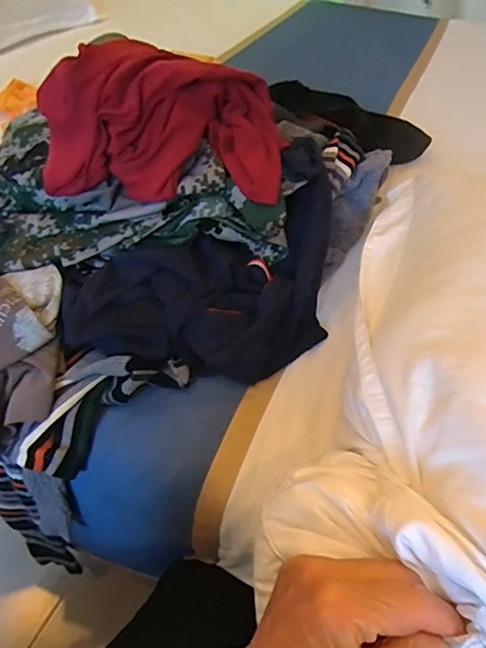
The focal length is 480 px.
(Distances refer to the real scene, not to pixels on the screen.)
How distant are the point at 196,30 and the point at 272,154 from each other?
123.9 centimetres

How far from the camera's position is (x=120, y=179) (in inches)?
21.59

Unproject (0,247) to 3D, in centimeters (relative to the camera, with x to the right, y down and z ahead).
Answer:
(-30.0, -9.4, 59.6)

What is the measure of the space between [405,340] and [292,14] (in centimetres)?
151.2

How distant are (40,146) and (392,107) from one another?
78.0 centimetres

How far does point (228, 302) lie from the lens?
0.543 m

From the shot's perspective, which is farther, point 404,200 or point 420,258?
point 404,200

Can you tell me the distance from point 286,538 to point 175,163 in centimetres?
39.9

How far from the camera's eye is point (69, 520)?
0.577 m

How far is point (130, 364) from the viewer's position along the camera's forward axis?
0.506 meters

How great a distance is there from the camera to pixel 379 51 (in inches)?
58.40

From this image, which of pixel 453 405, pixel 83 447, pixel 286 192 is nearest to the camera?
pixel 453 405

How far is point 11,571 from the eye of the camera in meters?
0.938

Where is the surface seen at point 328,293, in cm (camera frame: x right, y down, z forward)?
(11.4, -4.1, 64.4)

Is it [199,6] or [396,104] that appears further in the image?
[199,6]

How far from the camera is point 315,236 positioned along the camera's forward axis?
1.938ft

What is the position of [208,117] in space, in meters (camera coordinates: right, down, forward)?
(-0.040, -0.240, 0.561)

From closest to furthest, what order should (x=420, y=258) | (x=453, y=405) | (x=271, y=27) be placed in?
(x=453, y=405) < (x=420, y=258) < (x=271, y=27)

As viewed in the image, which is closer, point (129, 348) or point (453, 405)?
point (453, 405)

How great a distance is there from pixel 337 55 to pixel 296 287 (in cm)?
115.2

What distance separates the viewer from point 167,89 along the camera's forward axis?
1.734ft

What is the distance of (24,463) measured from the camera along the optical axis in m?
0.505

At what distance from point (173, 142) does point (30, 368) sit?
11.44 inches
